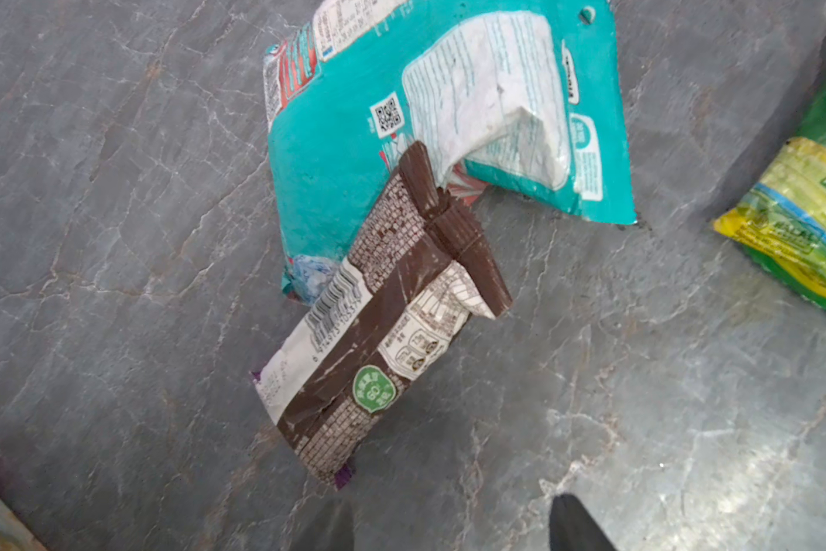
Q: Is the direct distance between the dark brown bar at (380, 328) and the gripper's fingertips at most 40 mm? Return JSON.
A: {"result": false}
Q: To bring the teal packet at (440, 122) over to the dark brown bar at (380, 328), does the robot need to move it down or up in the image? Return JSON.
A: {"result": "down"}
